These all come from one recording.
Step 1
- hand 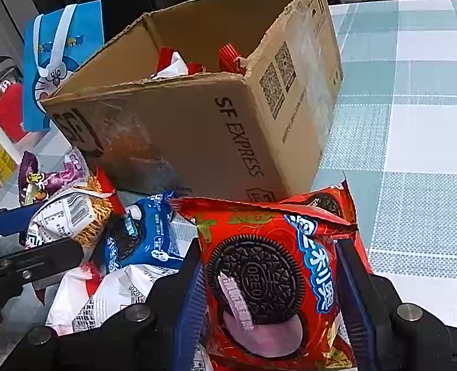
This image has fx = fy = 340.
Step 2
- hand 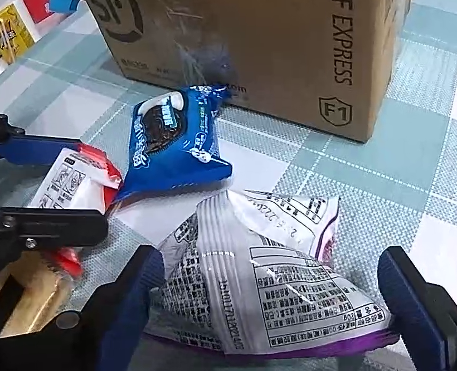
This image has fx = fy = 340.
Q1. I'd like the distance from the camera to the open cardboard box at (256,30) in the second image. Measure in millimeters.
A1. The camera sees the open cardboard box at (256,30) in the second image at a depth of 152 mm.

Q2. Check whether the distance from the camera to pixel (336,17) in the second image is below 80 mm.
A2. No

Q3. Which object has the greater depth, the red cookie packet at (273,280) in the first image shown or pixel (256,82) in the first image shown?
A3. Looking at the red cookie packet at (273,280) in the first image shown and pixel (256,82) in the first image shown, the one further back is pixel (256,82) in the first image shown.

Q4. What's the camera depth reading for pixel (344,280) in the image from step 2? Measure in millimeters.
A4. Pixel (344,280) in the image from step 2 sits 104 mm from the camera.

